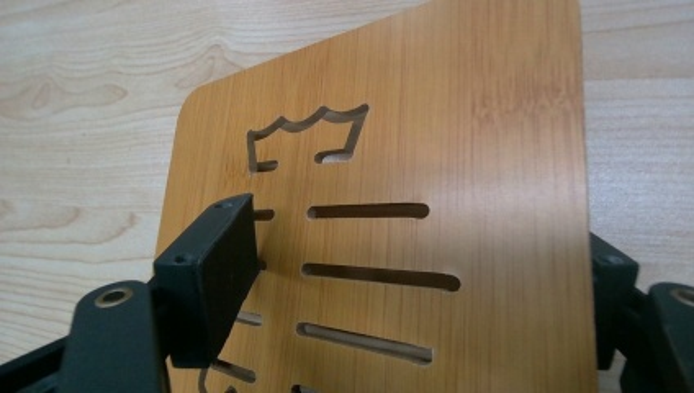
The depth at the spot at [513, 287] is 7 cm.
A string stretched from the spot at [107, 77] to the spot at [300, 275] would measure 15 cm.
The vector from the spot at [552, 285] to the spot at [611, 56] has a length of 9 cm.
The image puts the spot at [552, 285] at a depth of 6 cm.
As for the spot at [148, 135] and the spot at [611, 56], the farther away is the spot at [148, 135].
